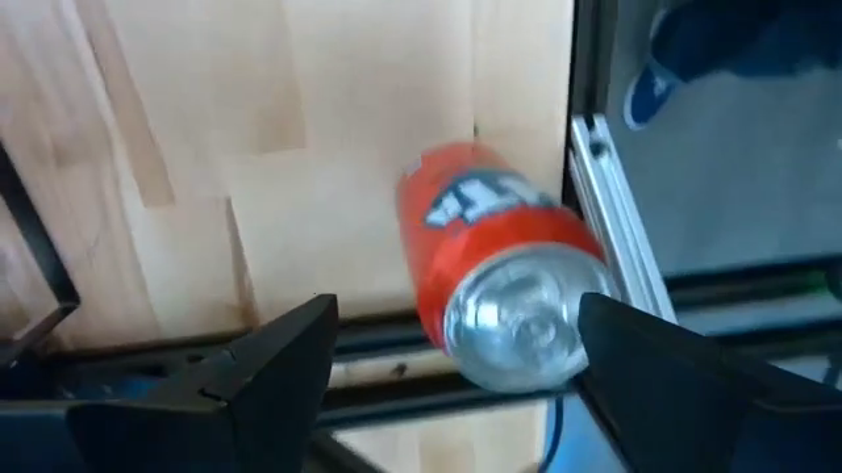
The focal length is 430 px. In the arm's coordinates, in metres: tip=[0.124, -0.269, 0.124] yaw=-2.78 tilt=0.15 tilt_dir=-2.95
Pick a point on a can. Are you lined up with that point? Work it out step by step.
Can: at (501, 250)
Spot straight below the gripper: (444, 270)
Error right in the image ~ 0.016 m
Error up in the image ~ 0.009 m
Image right, in the arm's axes = (cos(yaw), sin(yaw)) = (cos(-2.78), sin(-2.78)) = (-0.935, -0.354)
Image up, in the arm's axes = (-sin(yaw), cos(yaw)) = (0.354, -0.935)
Move = error right * image right + error up * image up = 0.016 * (-0.935, -0.354) + 0.009 * (0.354, -0.935) = (-0.012, -0.014) m
Goal = tip + move = (0.124, -0.269) + (-0.012, -0.014) = (0.112, -0.283) m
Length of the move = sqrt((-0.012)**2 + (-0.014)**2) = 0.018 m
Lined up (within 0.02 m)? 0.018 < 0.02, so yes
